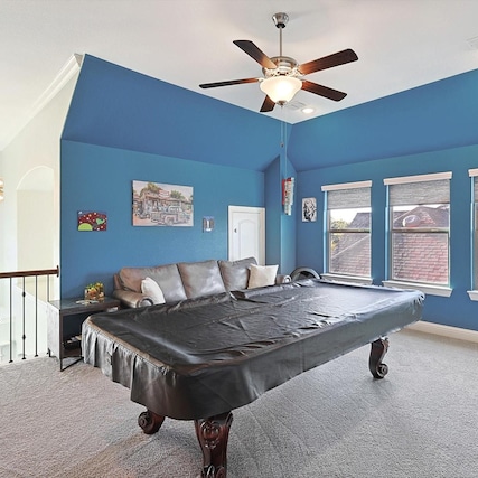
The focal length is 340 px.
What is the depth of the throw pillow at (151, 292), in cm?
397.7
